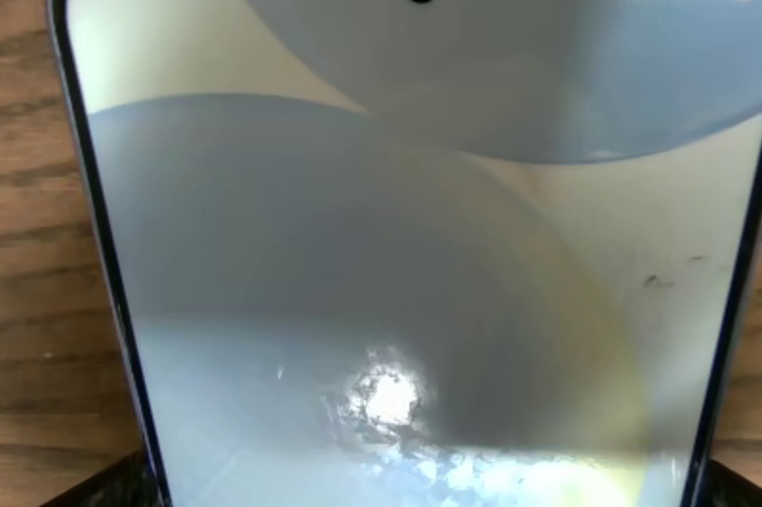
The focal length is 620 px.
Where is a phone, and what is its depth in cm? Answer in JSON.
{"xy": [429, 124], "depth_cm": 7.1}
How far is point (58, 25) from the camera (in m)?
0.07
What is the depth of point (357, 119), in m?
0.07
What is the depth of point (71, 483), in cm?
9.6
